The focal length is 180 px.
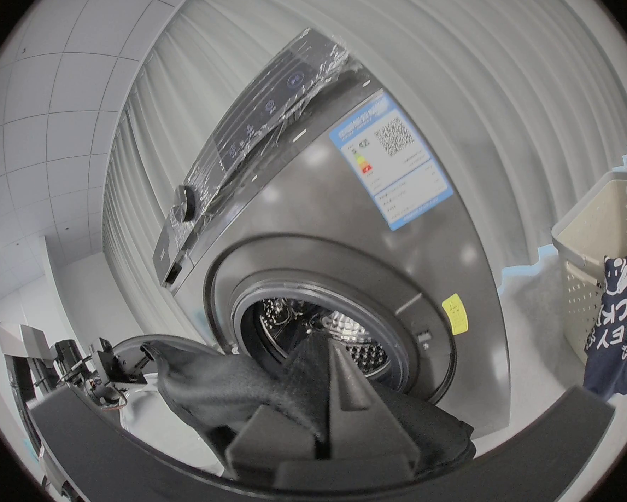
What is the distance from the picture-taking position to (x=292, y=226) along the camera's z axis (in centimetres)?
20.3

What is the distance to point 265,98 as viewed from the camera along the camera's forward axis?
0.514 ft

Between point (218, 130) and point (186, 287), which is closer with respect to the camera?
point (218, 130)

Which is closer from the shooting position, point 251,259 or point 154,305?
point 251,259

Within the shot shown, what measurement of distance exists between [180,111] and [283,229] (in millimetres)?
1322

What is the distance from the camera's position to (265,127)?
163 mm

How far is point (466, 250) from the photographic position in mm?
143

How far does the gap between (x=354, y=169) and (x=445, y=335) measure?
0.717 feet

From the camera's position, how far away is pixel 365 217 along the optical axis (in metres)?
0.170

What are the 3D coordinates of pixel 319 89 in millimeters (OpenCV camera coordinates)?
(4, -147, 133)

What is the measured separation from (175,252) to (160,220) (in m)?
1.250

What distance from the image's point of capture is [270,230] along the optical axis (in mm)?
214

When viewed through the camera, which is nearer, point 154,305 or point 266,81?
point 266,81

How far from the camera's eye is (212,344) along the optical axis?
40.9 centimetres

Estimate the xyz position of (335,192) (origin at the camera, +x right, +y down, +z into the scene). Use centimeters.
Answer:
(2.1, -5.7, 17.2)

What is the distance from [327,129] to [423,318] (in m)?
0.229

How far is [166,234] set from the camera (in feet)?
1.047

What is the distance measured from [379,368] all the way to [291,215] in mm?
365

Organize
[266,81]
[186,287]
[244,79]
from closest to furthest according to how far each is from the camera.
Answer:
[266,81] → [186,287] → [244,79]

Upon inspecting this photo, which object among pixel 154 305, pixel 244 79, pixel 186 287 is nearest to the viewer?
pixel 186 287

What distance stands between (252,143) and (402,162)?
15.2cm

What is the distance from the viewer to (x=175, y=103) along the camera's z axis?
2.684 ft

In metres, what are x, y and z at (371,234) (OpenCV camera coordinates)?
(0.057, -0.016, 0.174)
